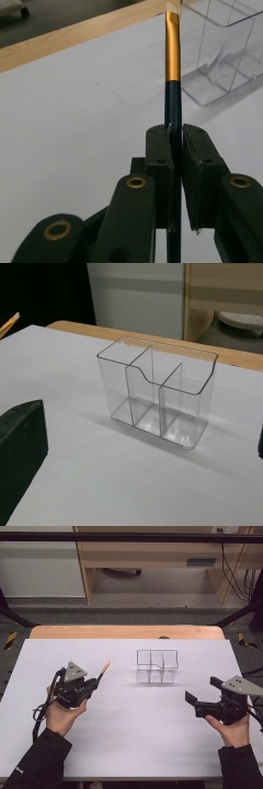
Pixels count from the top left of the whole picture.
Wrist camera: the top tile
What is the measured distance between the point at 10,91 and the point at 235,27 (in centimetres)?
27.1

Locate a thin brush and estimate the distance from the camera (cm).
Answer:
(171, 82), 9.3 cm

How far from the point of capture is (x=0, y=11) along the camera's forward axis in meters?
1.525

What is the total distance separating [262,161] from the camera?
22.6 cm

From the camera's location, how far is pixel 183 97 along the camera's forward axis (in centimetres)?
28.8

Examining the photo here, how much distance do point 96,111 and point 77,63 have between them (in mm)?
97

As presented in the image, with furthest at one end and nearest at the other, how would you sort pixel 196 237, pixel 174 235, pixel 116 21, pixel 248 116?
pixel 116 21
pixel 248 116
pixel 196 237
pixel 174 235

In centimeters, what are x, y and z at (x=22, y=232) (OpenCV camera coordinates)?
(-9.1, 8.5, 20.6)

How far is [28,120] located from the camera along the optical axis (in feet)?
0.928

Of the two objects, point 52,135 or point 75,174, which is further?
point 52,135

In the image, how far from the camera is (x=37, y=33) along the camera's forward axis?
150.6 cm

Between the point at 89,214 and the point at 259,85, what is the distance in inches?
9.95

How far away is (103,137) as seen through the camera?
0.851 feet

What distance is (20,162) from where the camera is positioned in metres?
0.248

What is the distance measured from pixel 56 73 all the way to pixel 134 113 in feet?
0.424

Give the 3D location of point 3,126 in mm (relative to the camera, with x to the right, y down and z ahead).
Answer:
(-143, -6, 279)

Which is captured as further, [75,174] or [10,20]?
[10,20]

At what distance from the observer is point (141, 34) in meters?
0.375
